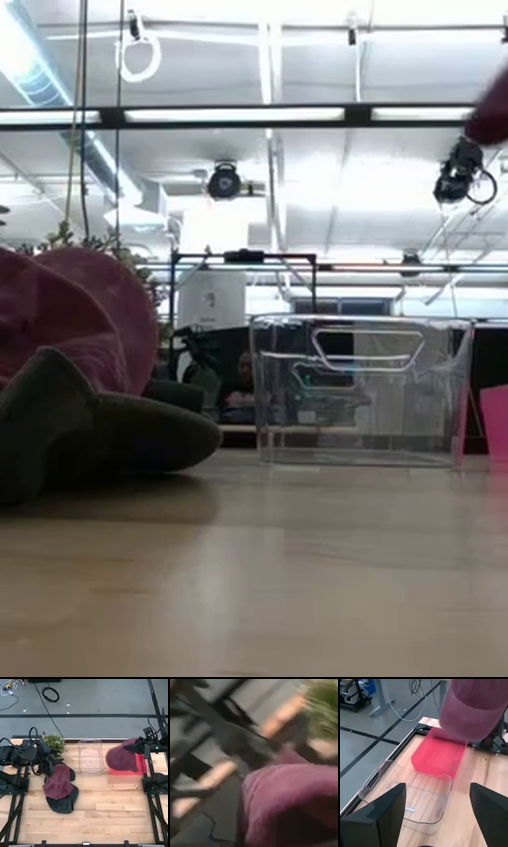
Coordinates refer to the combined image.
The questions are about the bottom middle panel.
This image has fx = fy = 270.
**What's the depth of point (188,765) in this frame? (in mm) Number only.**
1175

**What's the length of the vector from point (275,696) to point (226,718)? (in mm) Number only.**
1769

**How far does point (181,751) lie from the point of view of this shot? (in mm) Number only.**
1146

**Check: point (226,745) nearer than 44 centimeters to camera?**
No.

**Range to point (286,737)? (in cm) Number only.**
84.0

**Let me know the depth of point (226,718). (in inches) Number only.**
44.0

